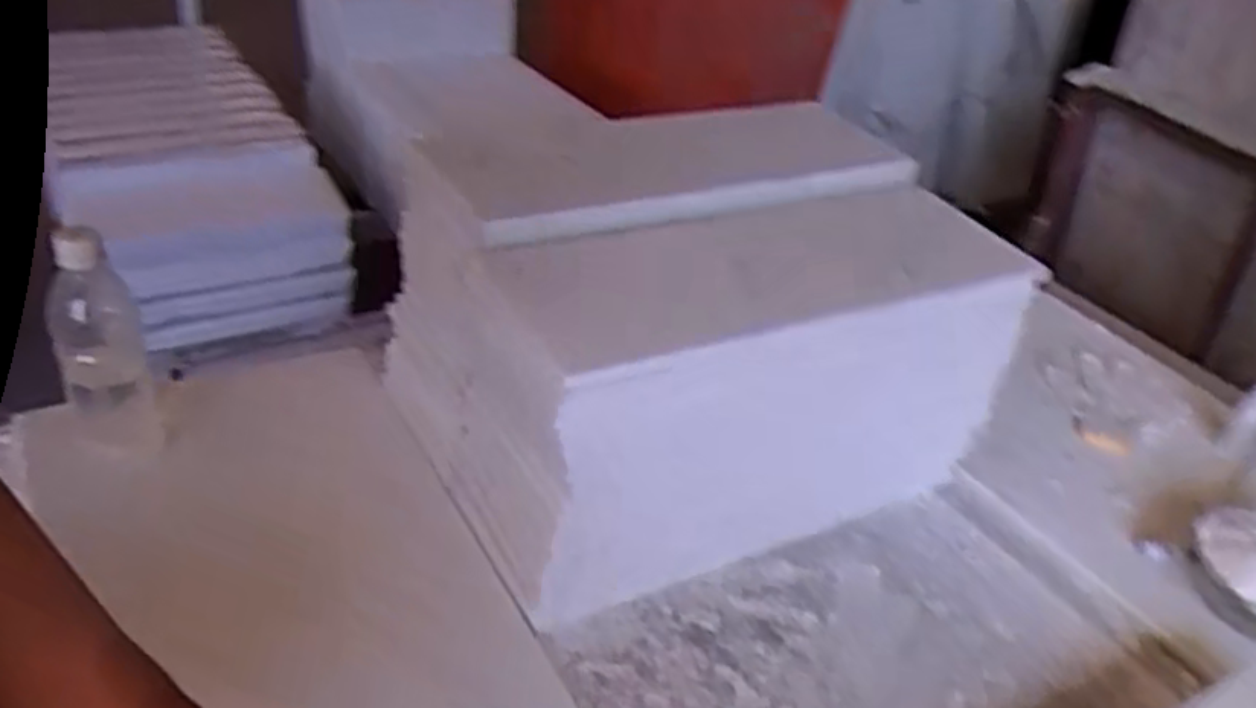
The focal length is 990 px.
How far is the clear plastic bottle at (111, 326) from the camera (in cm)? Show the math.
Edge pixels: (72, 225), (122, 455)
Actual span ≈ 18.6 cm
Apparent span = √((122 − 72)² + (455 − 225)²) = 235 px
Depth = focal length × actual span ÷ apparent span = 990 × 18.6 ÷ 235 = 78.4 cm
